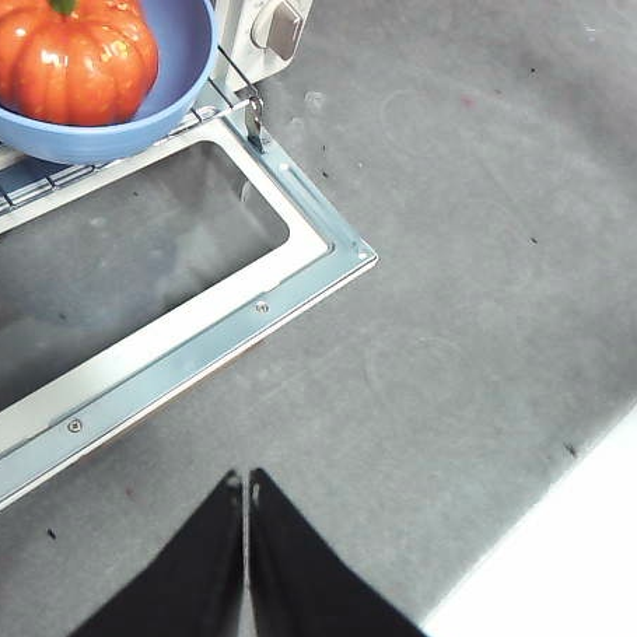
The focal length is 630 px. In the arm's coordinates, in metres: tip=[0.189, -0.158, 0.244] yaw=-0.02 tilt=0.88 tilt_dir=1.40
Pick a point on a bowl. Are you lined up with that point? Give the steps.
Bowl: pixel (182, 56)
Spot straight below the gripper: (175, 601)
Gap right in the picture ~ -0.016 m
Gap up in the picture ~ 0.252 m
Picture right, in the arm's axes = (cos(yaw), sin(yaw)) = (cos(-0.02), sin(-0.02)) = (1.000, -0.020)
Picture up, in the arm's axes = (-sin(yaw), cos(yaw)) = (0.020, 1.000)
Move = gap right * picture right + gap up * picture up = -0.016 * (1.000, -0.020) + 0.252 * (0.020, 1.000) = (-0.011, 0.252) m
Goal = tip + move = (0.189, -0.158) + (-0.011, 0.252) = (0.178, 0.094) m
Distance to move = sqrt((-0.011)**2 + 0.252**2) = 0.252 m
Lined up (within 0.02 m)? 0.252 >= 0.02, so no
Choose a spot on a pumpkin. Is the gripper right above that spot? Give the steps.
Pumpkin: pixel (66, 56)
Spot straight below the gripper: (175, 601)
Gap right in the picture ~ -0.068 m
Gap up in the picture ~ 0.212 m
Picture right, in the arm's axes = (cos(yaw), sin(yaw)) = (cos(-0.02), sin(-0.02)) = (1.000, -0.020)
Picture up, in the arm's axes = (-sin(yaw), cos(yaw)) = (0.020, 1.000)
Move = gap right * picture right + gap up * picture up = -0.068 * (1.000, -0.020) + 0.212 * (0.020, 1.000) = (-0.064, 0.213) m
Goal = tip + move = (0.189, -0.158) + (-0.064, 0.213) = (0.125, 0.055) m
Distance to move = sqrt((-0.064)**2 + 0.213**2) = 0.222 m
Lined up (within 0.02 m)? 0.222 >= 0.02, so no
